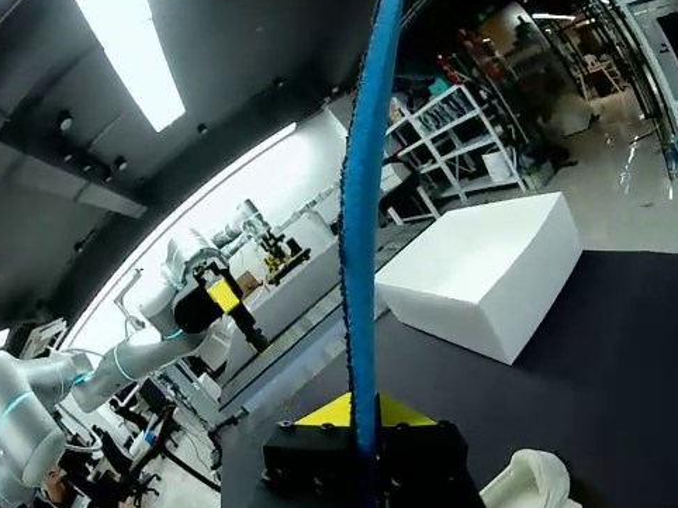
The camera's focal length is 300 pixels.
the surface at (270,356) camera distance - 1.194 meters
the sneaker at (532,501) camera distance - 0.159 meters
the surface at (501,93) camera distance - 2.639 meters
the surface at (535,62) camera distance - 3.497 meters
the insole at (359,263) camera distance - 0.068 meters
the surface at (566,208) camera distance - 0.424 meters
